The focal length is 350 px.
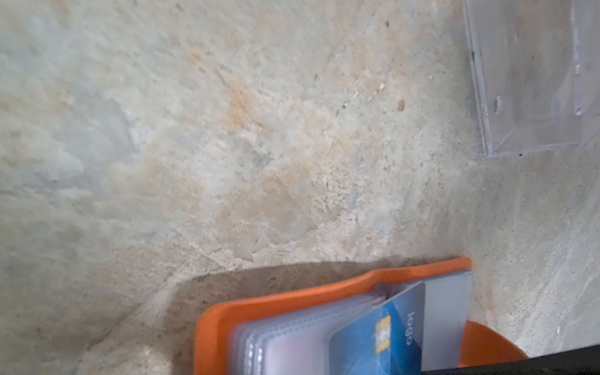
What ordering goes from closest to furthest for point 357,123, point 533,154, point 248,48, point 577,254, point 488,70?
point 248,48 < point 357,123 < point 488,70 < point 533,154 < point 577,254

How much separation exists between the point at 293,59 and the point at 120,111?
5.1 centimetres

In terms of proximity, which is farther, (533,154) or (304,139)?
(533,154)

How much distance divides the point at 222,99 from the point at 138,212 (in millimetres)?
34

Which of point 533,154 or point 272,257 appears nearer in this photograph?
point 272,257

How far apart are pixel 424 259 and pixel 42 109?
14.6cm

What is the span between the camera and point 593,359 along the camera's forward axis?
0.425ft

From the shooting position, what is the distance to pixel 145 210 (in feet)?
0.252

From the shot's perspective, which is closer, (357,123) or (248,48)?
(248,48)

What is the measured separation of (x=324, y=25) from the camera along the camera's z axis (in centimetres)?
11.2

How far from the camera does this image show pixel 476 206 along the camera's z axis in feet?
0.602

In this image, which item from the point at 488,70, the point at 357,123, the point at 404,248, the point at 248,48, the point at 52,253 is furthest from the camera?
the point at 488,70

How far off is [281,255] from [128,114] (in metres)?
0.056

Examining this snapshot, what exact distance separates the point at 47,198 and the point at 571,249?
0.329 metres

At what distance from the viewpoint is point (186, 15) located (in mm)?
84

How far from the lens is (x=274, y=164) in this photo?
0.102 m

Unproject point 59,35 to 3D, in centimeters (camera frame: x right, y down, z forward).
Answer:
(-4.7, -2.8, 6.6)

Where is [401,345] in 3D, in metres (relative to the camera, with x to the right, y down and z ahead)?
(0.035, 0.053, 0.124)

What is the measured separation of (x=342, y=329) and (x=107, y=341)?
0.217 feet

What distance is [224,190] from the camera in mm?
91

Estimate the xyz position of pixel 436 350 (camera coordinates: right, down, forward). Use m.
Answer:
(0.056, 0.065, 0.149)

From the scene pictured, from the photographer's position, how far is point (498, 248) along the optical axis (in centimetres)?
20.5

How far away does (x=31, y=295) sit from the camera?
60mm
